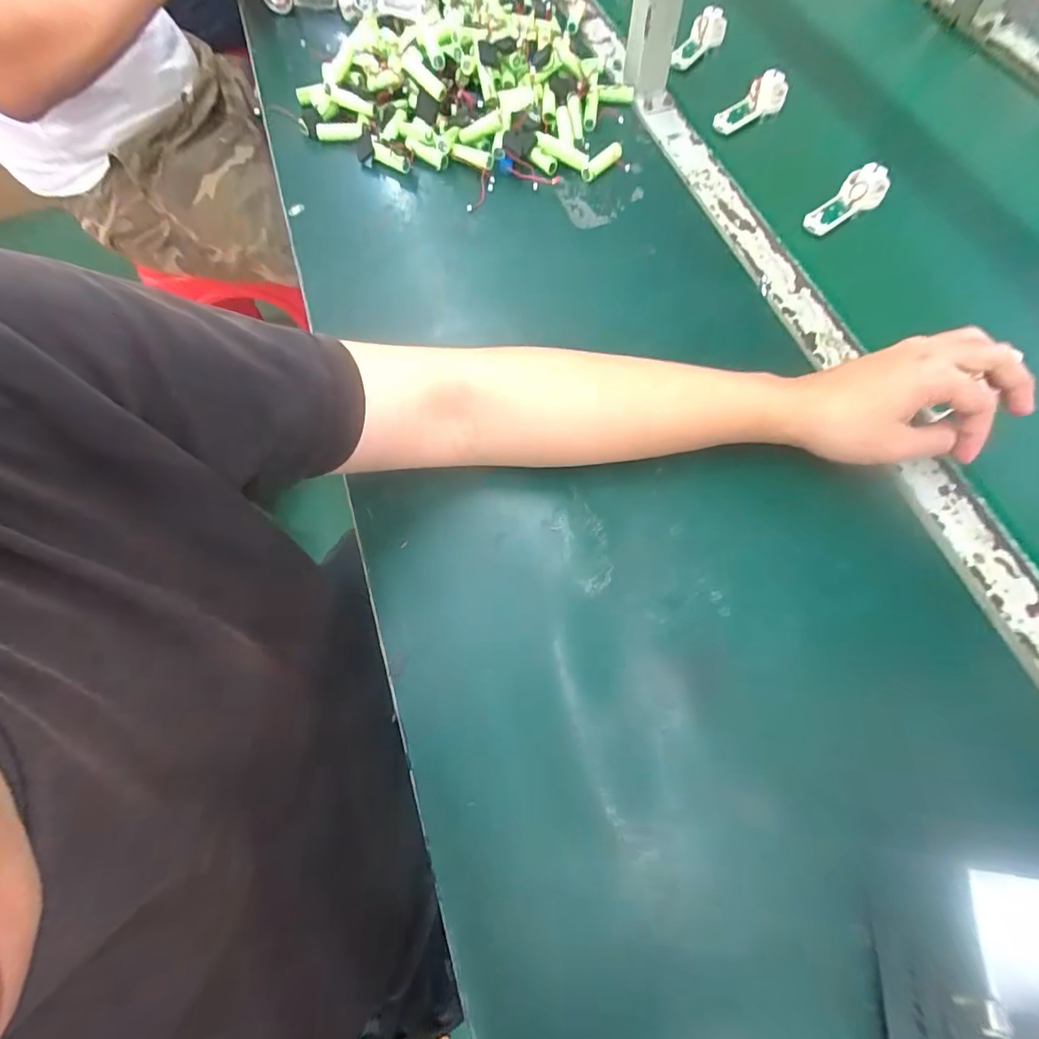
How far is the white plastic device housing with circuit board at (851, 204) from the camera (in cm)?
47.4
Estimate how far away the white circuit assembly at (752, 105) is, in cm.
53.4
